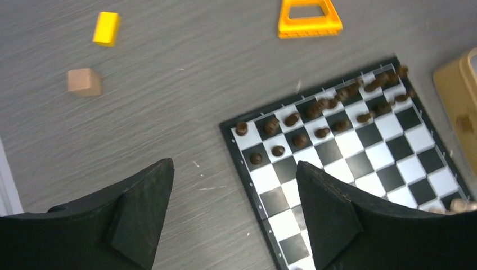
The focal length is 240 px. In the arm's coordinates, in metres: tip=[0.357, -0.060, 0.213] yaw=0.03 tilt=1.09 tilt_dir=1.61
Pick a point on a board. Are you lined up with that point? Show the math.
Board: pixel (386, 156)
Where the gripper would land if it went straight down: (238, 178)
Error right in the picture ≈ 0.204 m
Error up in the picture ≈ 0.029 m
Picture right, in the arm's axes = (cos(yaw), sin(yaw)) = (cos(0.03), sin(0.03)) = (1.000, 0.030)
Picture up, in the arm's axes = (-sin(yaw), cos(yaw)) = (-0.030, 1.000)
Move = error right × picture right + error up × picture up = 0.204 × (1.000, 0.030) + 0.029 × (-0.030, 1.000) = (0.203, 0.035) m
Target = tip + move = (0.357, -0.060) + (0.203, 0.035) = (0.560, -0.025) m
Distance to move = √(0.203² + 0.035²) = 0.206 m
Lined up (within 0.02 m)? 0.206 ≥ 0.02, so no
